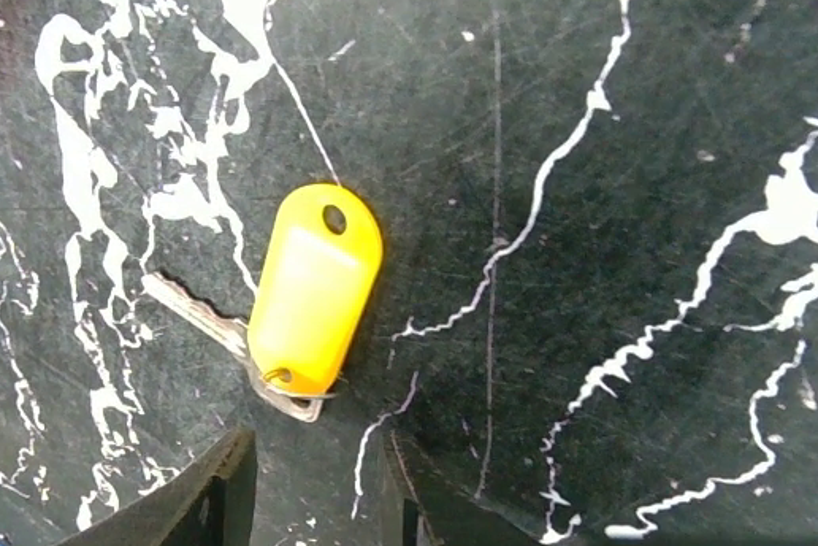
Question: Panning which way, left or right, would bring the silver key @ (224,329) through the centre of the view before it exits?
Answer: left

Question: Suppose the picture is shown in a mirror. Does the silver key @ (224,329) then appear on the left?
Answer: no

